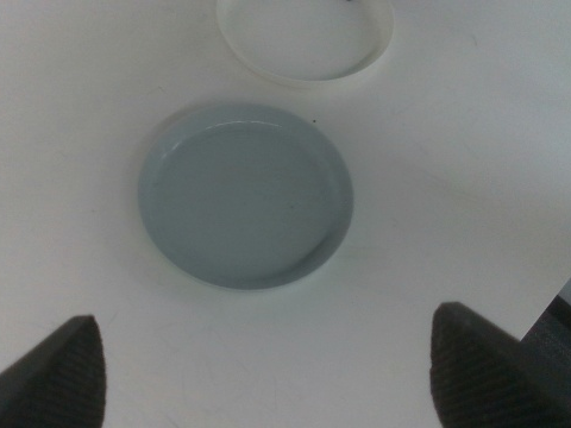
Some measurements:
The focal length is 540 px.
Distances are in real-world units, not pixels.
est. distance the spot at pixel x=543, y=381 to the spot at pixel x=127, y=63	0.554 metres
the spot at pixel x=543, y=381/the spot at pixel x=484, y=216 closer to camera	the spot at pixel x=543, y=381
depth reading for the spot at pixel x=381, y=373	0.428 metres
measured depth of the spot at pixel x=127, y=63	0.565 metres
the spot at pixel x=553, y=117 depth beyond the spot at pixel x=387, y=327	0.137 metres
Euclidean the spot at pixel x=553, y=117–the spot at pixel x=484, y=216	0.159 metres
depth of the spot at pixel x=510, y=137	0.565 metres
